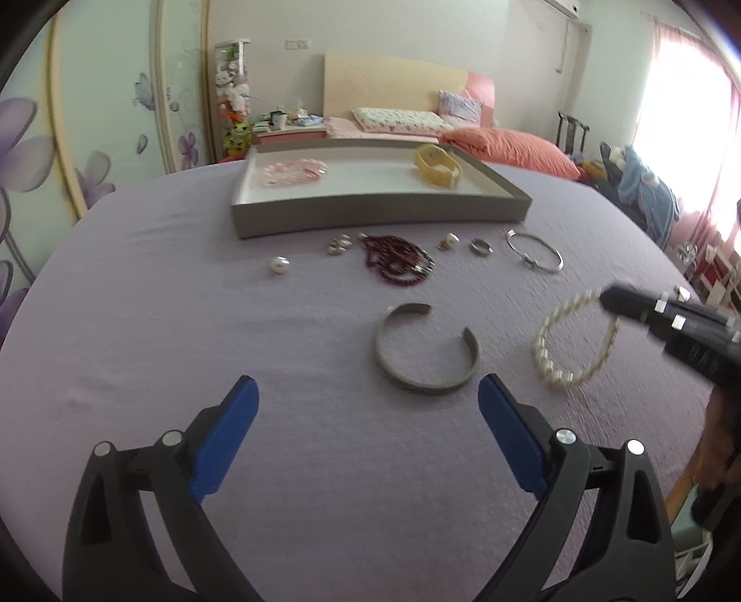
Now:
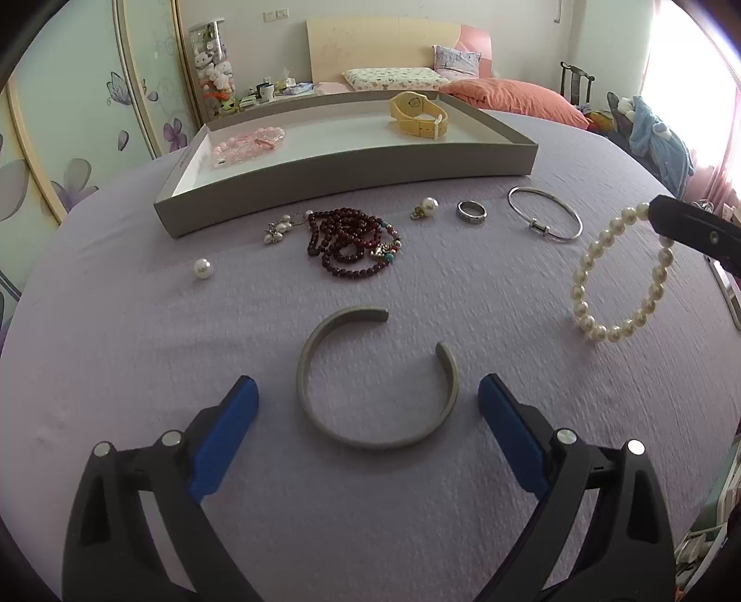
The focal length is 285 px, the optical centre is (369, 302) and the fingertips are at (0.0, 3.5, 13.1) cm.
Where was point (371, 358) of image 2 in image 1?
[420, 336]
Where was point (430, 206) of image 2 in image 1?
[452, 240]
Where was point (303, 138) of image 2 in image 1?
[342, 174]
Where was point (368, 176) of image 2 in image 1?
[406, 214]
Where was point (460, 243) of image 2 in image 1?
[473, 269]
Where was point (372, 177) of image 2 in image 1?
[408, 214]
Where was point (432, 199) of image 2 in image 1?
[453, 235]
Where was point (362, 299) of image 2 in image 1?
[411, 298]
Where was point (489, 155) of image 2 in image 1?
[493, 205]
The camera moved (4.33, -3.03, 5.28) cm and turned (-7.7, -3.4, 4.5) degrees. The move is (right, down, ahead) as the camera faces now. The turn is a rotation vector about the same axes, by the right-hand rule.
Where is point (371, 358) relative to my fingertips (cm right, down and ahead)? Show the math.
In image 1: (420, 336)
Lens distortion: small
With the camera's turn undone = (420, 336) rotated by (7.7, 3.4, -4.5) degrees = (438, 293)
Parallax in x = 438 − 371 = 67 px
Pixels from centre = 438 − 369 = 69 px
Depth = (focal length × move right − pixels from centre × move ahead) ÷ parallax = (285 × 4.33 − 69 × 5.28) ÷ 67 = (1234.05 − 364.32) ÷ 67 = 869.73 ÷ 67 = 13.0 cm
Right of the camera = (x − centre x) × depth ÷ focal length = (371 − 369) × 13.0 ÷ 285 = 0.1 cm
Down from the camera = (y − centre y) × depth ÷ focal length = (358 − 302) × 13.0 ÷ 285 = 2.6 cm
From the fingertips = (right, down, depth) − fingertips = (0.1, 2.6, 13.0) − (0.0, 3.5, 13.1) = (0.1, -0.9, -0.1) cm
Would the fingertips close on that exact spot? yes
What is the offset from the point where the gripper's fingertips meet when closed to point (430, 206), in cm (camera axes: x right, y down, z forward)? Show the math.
In image 1: (452, 240)
Lens distortion: small
With the camera's turn undone = (452, 240) rotated by (7.7, 3.4, -4.5) degrees = (468, 189)
Parallax in x = 468 − 430 = 38 px
Pixels from centre = 468 − 369 = 99 px
Depth = (focal length × move right − pixels from centre × move ahead) ÷ parallax = (285 × 4.33 − 99 × 5.28) ÷ 38 = (1234.05 − 522.72) ÷ 38 = 711.33 ÷ 38 = 18.7 cm
Right of the camera ≈ 4.3 cm
Down from the camera ≈ -6.6 cm
From the fingertips = (right, down, depth) − fingertips = (4.3, -6.6, 18.7) − (0.0, 3.5, 13.1) = (4.3, -10.1, 5.6) cm
Would the fingertips close on that exact spot? no
